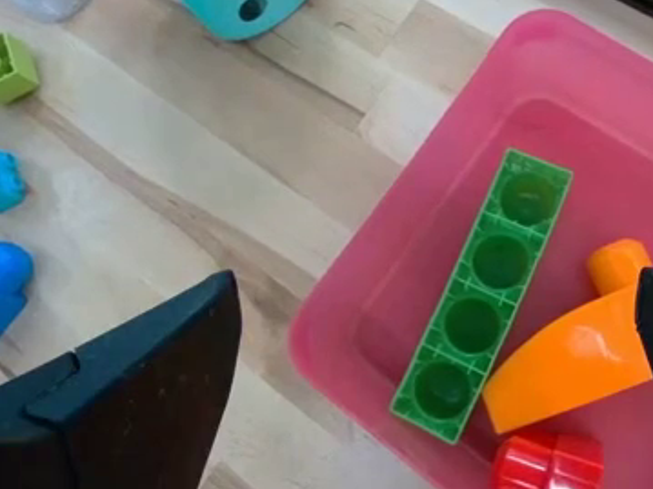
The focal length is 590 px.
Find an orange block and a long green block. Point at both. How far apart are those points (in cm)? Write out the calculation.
Orange block: at (573, 362), depth ≈ 24.5 cm
Long green block: at (482, 289), depth ≈ 25.7 cm
Difference across the image ≈ 4.6 cm
Depth difference = 25.7 − 24.5 = 1.2 cm
Total distance = √(difference across the image² + depth difference²) = √(4.6² + 1.2²) = 4.8 cm
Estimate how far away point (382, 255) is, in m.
0.306
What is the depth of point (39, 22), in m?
0.376
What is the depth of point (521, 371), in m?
0.249
